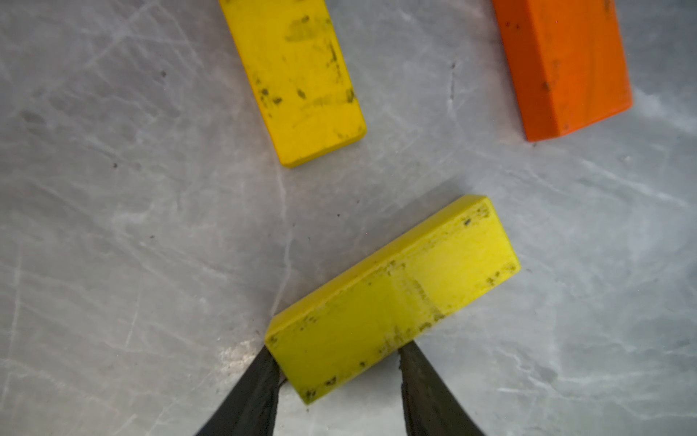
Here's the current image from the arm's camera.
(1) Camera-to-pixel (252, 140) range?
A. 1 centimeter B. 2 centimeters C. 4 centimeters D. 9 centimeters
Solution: D.
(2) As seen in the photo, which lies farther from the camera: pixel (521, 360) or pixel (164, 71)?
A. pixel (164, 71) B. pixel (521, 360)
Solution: B.
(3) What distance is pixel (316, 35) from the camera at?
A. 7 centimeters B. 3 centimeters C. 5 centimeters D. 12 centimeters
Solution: A.
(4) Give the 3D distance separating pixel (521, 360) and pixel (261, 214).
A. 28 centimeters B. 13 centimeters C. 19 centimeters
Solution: B.
